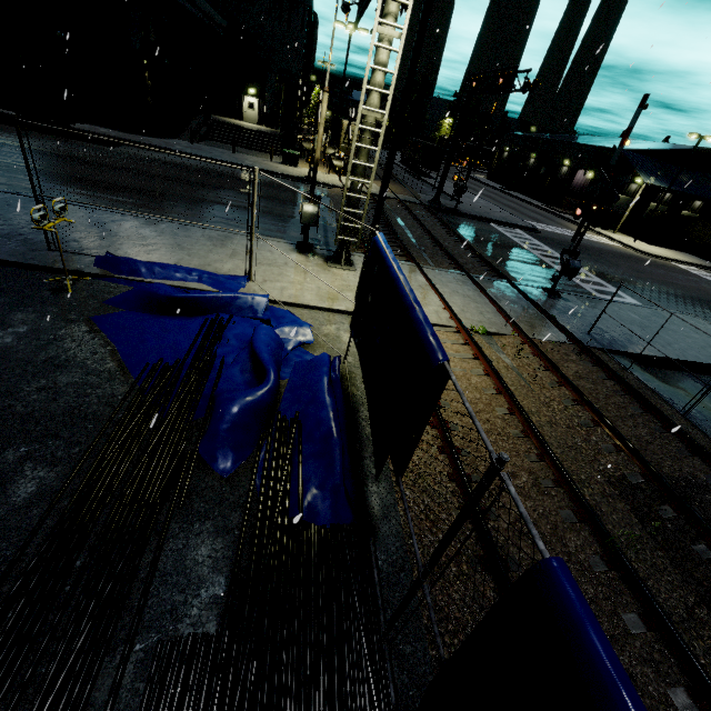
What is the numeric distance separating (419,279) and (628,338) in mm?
8233

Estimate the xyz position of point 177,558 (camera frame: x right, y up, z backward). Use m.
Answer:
(-2.17, -2.47, -4.33)

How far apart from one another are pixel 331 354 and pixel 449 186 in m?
43.2

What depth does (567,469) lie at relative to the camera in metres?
6.83

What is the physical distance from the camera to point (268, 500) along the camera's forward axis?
4910 mm

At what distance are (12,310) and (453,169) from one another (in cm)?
8368

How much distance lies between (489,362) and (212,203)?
1516 cm

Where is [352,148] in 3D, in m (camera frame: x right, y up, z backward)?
(-0.08, 6.32, -10.84)

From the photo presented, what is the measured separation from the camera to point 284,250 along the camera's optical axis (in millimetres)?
13391

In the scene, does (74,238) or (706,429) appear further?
(74,238)

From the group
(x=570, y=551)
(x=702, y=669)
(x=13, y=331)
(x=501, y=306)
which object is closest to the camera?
(x=702, y=669)

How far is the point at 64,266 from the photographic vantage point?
27.7 feet

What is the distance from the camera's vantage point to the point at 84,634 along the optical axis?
11.4ft

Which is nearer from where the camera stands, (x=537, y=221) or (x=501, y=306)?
(x=501, y=306)

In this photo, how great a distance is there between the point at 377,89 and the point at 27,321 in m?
10.4

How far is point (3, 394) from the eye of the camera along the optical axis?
5715 mm

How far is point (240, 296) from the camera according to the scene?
9023 millimetres

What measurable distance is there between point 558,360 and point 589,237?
32.6 meters

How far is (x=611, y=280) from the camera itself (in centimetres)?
2208

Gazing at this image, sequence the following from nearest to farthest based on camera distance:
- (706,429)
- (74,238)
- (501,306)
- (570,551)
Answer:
(570,551) → (706,429) → (74,238) → (501,306)

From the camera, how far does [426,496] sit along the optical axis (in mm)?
5707

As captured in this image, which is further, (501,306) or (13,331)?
(501,306)

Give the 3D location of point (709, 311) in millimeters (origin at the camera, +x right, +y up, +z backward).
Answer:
(20777, 2577, -20875)
